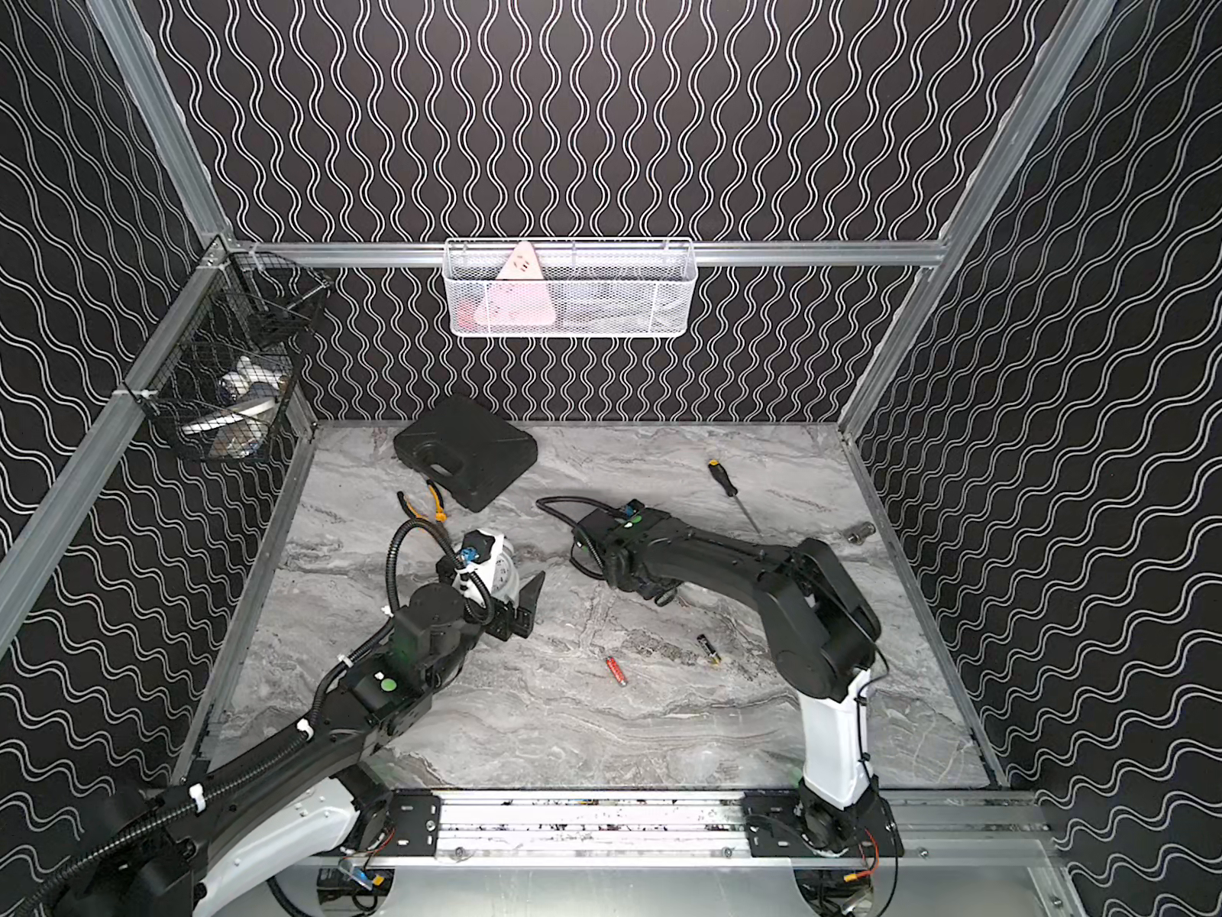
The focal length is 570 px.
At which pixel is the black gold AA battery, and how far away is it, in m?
(714, 657), 0.901 m
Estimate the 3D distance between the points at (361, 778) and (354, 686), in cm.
16.3
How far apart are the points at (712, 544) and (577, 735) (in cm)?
39.5
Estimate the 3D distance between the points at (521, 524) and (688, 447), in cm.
39.3
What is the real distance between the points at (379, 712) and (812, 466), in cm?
96.7
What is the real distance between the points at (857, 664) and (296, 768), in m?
0.524
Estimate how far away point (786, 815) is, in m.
0.769
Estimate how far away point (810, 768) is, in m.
0.651
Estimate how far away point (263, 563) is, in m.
1.071
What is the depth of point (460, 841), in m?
0.752
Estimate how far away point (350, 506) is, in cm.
110.6
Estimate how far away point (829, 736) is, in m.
0.591
